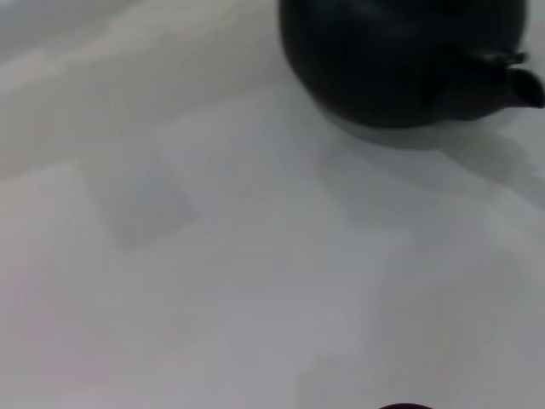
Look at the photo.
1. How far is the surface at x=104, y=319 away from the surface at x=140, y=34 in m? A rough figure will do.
0.21
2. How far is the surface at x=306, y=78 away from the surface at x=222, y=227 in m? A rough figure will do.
0.09
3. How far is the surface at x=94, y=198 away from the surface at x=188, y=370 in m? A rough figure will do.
0.12
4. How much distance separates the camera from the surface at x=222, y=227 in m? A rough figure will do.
0.28
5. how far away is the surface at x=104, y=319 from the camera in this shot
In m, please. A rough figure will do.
0.26
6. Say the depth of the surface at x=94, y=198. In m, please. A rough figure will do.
0.30
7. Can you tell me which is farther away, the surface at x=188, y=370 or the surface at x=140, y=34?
surface at x=140, y=34
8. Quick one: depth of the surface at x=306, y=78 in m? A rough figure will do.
0.29
